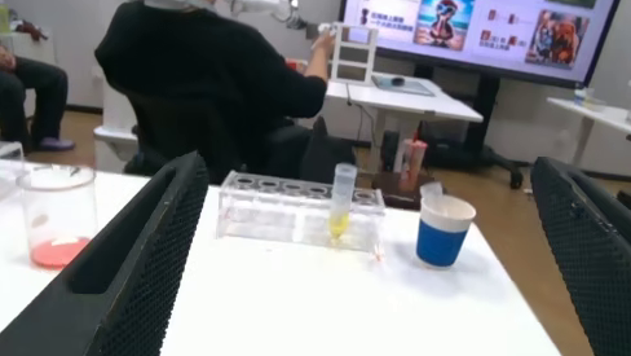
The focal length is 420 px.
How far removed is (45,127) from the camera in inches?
103.36

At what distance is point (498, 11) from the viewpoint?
2.913 m

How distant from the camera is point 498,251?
2138 millimetres

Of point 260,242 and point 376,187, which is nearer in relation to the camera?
point 260,242

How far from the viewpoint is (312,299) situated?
51.1cm

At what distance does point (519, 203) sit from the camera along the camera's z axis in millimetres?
2785

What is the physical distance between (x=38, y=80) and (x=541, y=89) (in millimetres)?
3539

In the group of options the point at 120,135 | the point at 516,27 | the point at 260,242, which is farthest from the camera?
the point at 516,27

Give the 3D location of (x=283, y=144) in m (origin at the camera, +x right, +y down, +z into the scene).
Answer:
(-0.099, -0.108, 1.365)

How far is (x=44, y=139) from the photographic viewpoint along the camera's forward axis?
2.662m

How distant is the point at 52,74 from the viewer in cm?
251.0

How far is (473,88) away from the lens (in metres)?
3.242

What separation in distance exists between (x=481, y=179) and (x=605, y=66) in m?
1.299

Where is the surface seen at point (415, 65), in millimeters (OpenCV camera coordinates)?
(768, -856, 3179)

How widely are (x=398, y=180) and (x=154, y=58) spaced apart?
94.2cm

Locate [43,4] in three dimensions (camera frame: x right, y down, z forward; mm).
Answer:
(-2027, -1293, 3249)

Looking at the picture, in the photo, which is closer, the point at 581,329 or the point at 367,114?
the point at 581,329

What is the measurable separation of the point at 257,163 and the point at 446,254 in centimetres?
86.4

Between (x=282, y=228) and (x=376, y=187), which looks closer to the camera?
(x=282, y=228)

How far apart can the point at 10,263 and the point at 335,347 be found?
1.299 ft

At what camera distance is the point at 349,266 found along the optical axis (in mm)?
586

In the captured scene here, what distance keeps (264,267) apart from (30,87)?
2571mm

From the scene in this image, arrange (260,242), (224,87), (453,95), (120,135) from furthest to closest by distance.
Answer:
(453,95) → (120,135) → (224,87) → (260,242)
